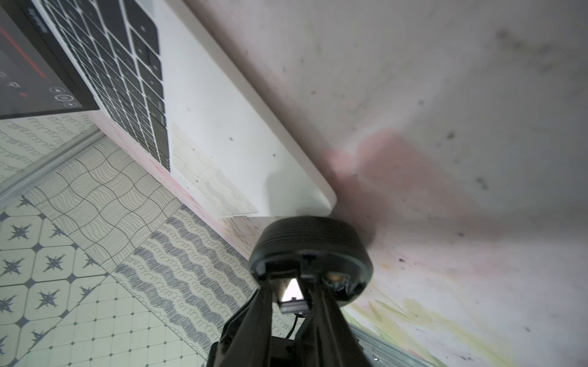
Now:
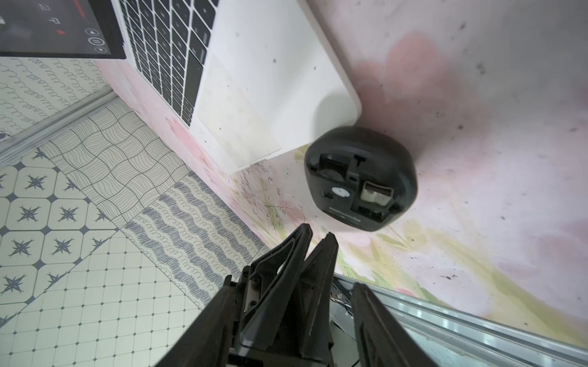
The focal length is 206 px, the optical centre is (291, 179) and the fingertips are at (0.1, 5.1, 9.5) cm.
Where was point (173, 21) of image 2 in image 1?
[128, 86]
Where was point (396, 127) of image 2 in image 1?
[379, 215]
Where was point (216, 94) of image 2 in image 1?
[186, 154]
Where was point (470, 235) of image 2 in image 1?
[486, 333]
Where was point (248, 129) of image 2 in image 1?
[223, 188]
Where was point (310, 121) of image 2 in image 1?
[280, 197]
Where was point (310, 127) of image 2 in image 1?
[282, 203]
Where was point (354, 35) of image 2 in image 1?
[314, 119]
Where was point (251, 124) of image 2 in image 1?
[225, 185]
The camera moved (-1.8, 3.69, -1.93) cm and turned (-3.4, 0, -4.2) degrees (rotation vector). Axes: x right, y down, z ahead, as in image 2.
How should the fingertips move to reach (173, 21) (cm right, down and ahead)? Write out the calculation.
Match in image 1: (128, 86)
Lens distortion: small
Corrected for the turn = (128, 86) rotated by (3.4, 0, 4.2) degrees = (131, 59)
Disparity in x = 131 - 173 = -42 px
Pixels from centre = 131 - 291 = -160 px
Depth = (focal length * move right - pixels from centre * move ahead) / disparity = (206 * (-1.8) - (-160) * (-1.93)) / (-42) = (-370.8 - 308.8) / (-42) = -679.6 / (-42) = 16.2 cm
Right of the camera ≈ -9.3 cm
Down from the camera ≈ -11.6 cm
Offset = (right, down, depth) - fingertips = (-9.3, -11.6, 16.2) - (0.1, 5.1, 9.5) = (-9.4, -16.7, 6.7) cm
Would the fingertips close on that exact spot? no
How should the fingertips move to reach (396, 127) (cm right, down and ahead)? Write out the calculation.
Match in image 1: (379, 215)
Lens distortion: small
Corrected for the turn = (379, 215) rotated by (3.4, 0, 4.2) degrees = (376, 209)
Disparity in y = 209 - 127 = 82 px
Pixels from centre = 209 - 179 = 30 px
Depth = (focal length * move down - pixels from centre * move ahead) / disparity = (206 * 3.69 - 30 * (-1.93)) / 82 = (760.14 - (-57.9)) / 82 = 818.04 / 82 = 10.0 cm
Right of the camera = (x - centre x) * depth / focal length = (396 - 291) * 10.0 / 206 = 5.1 cm
Down from the camera = (y - centre y) * depth / focal length = (127 - 179) * 10.0 / 206 = -2.5 cm
Offset = (right, down, depth) - fingertips = (5.1, -2.5, 10.0) - (0.1, 5.1, 9.5) = (5.0, -7.6, 0.5) cm
Would the fingertips close on that exact spot? no
